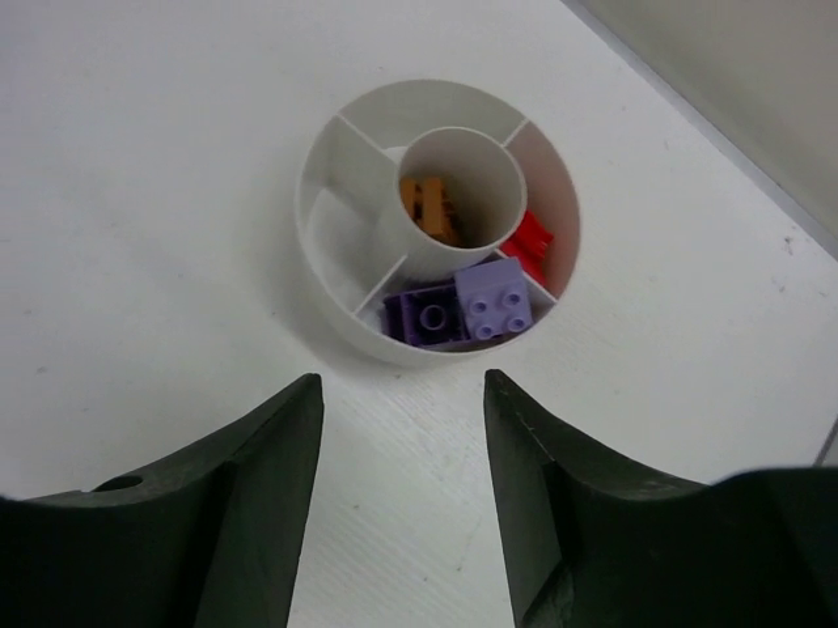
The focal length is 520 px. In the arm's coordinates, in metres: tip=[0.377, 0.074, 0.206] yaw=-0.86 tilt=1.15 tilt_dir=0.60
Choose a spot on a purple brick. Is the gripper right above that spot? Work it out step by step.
Purple brick: pixel (492, 297)
Where the gripper would land: (348, 423)
Gap right in the picture ≈ 0.058 m
Gap up in the picture ≈ 0.053 m
Picture right, in the arm's axes = (cos(yaw), sin(yaw)) = (cos(-0.86), sin(-0.86)) = (0.652, -0.758)
Picture up, in the arm's axes = (-sin(yaw), cos(yaw)) = (0.758, 0.652)
Move = gap right × picture right + gap up × picture up = 0.058 × (0.652, -0.758) + 0.053 × (0.758, 0.652) = (0.078, -0.009) m
Goal = tip + move = (0.377, 0.074) + (0.078, -0.009) = (0.455, 0.065) m
Distance to move = √(0.078² + (-0.009)²) = 0.079 m
Lined up (within 0.02 m)? 0.079 ≥ 0.02, so no
